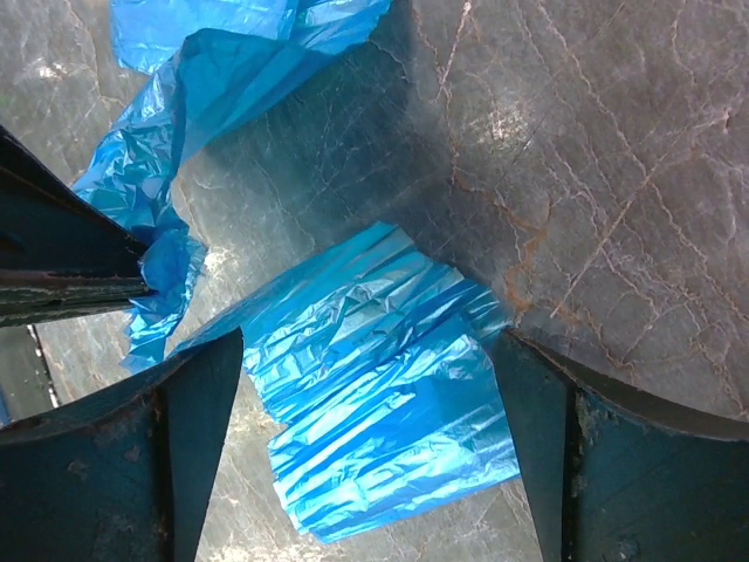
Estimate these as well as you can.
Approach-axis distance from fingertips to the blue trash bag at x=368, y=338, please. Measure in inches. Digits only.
0.6
